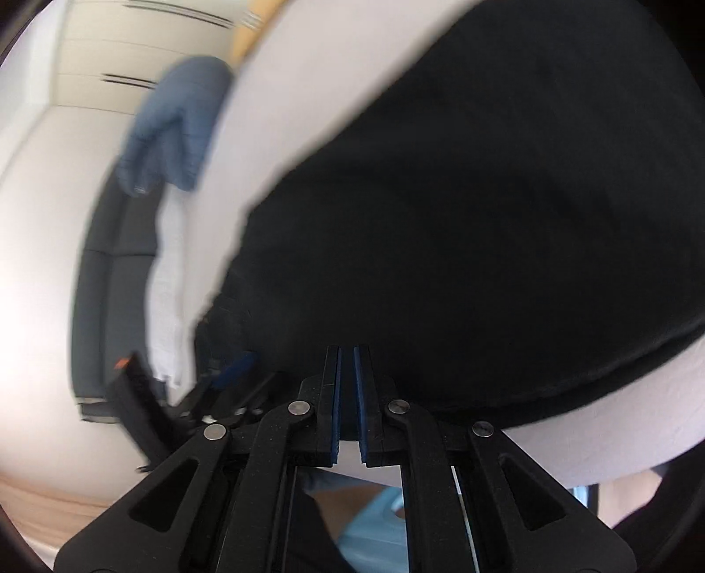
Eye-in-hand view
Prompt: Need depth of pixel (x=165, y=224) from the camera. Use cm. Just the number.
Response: 106.8

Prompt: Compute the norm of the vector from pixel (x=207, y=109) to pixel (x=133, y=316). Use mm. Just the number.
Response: 1136

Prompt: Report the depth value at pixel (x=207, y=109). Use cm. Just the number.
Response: 61.9

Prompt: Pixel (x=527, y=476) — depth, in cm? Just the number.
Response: 4.7

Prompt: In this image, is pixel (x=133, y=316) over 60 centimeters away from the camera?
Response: Yes.

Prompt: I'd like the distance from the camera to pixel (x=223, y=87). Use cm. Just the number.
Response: 70.2

